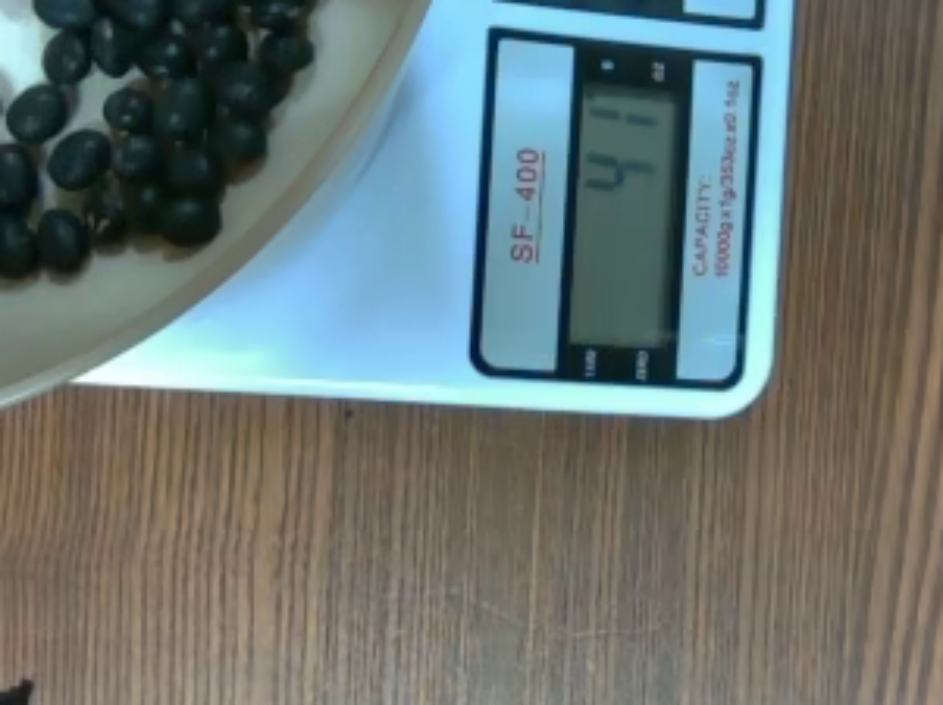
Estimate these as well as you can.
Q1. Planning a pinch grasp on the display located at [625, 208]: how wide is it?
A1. About 0.7 inches

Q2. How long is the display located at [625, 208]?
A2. About 2.0 inches

